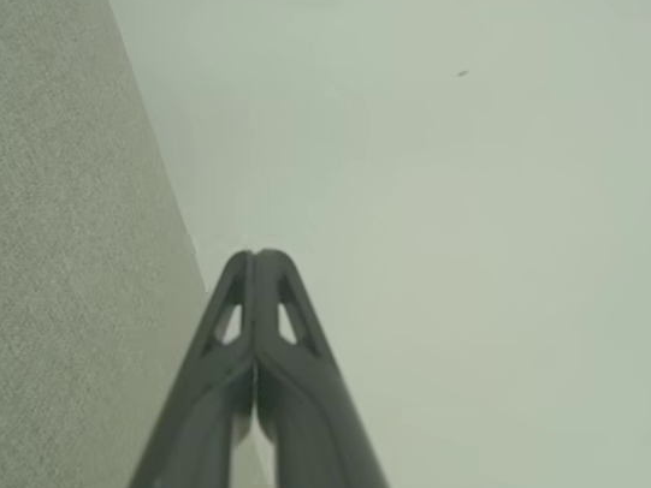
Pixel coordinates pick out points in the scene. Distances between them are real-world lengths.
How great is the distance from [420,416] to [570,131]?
38.4cm

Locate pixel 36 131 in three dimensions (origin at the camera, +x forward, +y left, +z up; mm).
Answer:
(215, 113, 44)

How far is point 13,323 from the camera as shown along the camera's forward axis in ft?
0.627

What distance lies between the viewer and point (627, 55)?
19.86 inches

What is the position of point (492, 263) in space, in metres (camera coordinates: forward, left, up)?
(0.632, -0.171, -0.019)

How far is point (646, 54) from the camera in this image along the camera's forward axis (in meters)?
0.501

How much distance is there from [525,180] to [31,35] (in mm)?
473

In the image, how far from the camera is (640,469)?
0.780 metres

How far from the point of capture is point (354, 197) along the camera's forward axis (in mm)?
603

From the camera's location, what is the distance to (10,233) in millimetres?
193

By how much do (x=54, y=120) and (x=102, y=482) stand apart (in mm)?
155

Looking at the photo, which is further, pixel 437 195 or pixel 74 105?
pixel 437 195

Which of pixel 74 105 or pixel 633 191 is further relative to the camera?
pixel 633 191

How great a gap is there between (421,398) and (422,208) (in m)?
0.255

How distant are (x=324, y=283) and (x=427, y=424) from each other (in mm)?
236

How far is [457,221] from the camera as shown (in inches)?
23.98

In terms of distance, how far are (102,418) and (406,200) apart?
1.357 feet

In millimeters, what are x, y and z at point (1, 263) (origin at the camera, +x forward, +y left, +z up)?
(187, 110, -7)

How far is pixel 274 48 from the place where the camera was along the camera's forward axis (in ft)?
1.695

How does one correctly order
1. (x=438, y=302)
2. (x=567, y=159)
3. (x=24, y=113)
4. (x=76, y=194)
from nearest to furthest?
(x=24, y=113)
(x=76, y=194)
(x=567, y=159)
(x=438, y=302)

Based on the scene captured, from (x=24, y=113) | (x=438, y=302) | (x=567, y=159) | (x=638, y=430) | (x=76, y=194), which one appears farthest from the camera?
(x=638, y=430)

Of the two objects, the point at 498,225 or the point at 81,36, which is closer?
the point at 81,36

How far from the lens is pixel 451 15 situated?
49.7 cm
